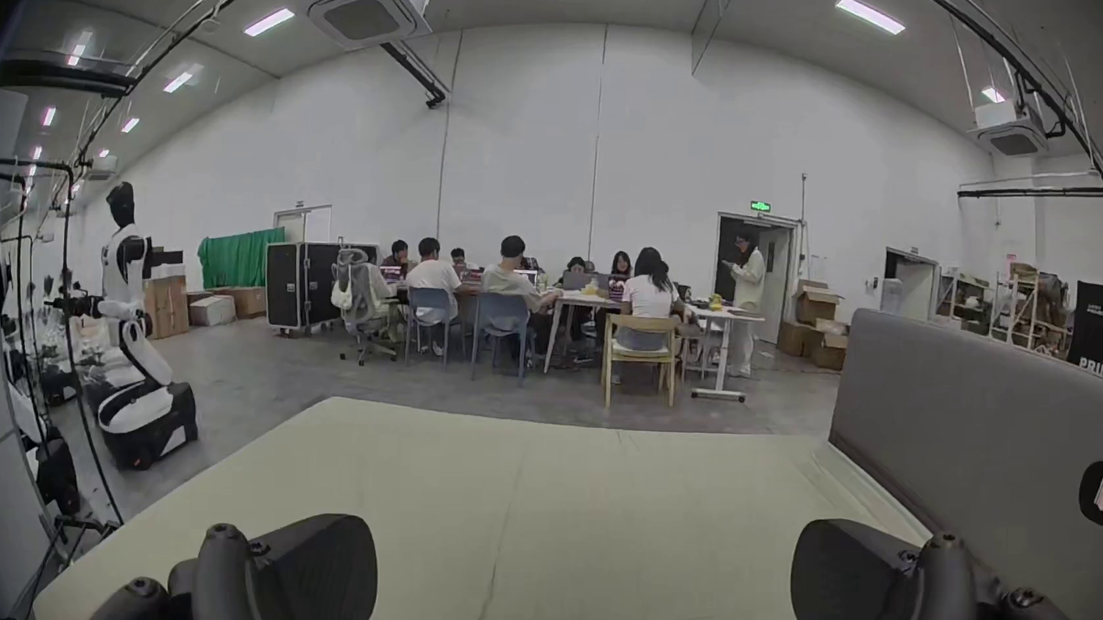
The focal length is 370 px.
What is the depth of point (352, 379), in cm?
292.2
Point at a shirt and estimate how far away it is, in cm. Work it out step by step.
Position in the image: (651, 300)
Edges: (622, 293), (673, 299)
Apparent size = sqrt((673 - 622)**2 + (299 - 293)**2) = 51 px
Physical size ~ 38.9 cm
Distance from the camera = focal length * physical size / apparent size = 370 * 38.9 / 51 = 282.2 cm
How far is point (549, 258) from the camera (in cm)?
582.2
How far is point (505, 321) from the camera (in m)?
3.14
